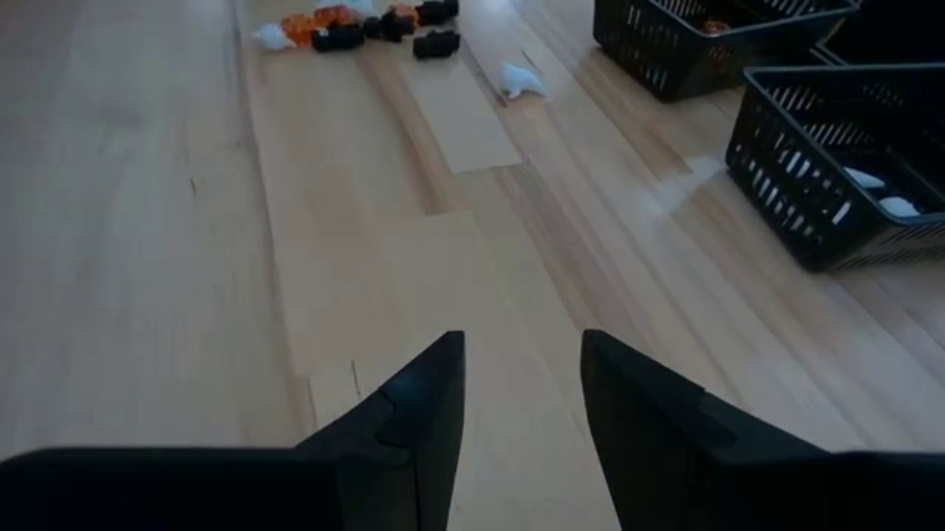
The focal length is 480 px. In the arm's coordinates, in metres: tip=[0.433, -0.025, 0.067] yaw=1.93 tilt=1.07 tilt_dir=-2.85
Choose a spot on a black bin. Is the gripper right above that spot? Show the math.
Black bin: pixel (832, 118)
Going straight down, the gripper lands at: (484, 458)
Error right in the image ~ 0.213 m
Error up in the image ~ 0.201 m
Image right, in the arm's axes = (cos(yaw), sin(yaw)) = (cos(1.93), sin(1.93)) = (-0.352, 0.936)
Image up, in the arm's axes = (-sin(yaw), cos(yaw)) = (-0.936, -0.352)
Move = error right * image right + error up * image up = 0.213 * (-0.352, 0.936) + 0.201 * (-0.936, -0.352) = (-0.263, 0.129) m
Target = tip + move = (0.433, -0.025) + (-0.263, 0.129) = (0.170, 0.104) m
Length of the move = sqrt((-0.263)**2 + 0.129**2) = 0.293 m
Lined up (within 0.02 m)? 0.293 >= 0.02, so no
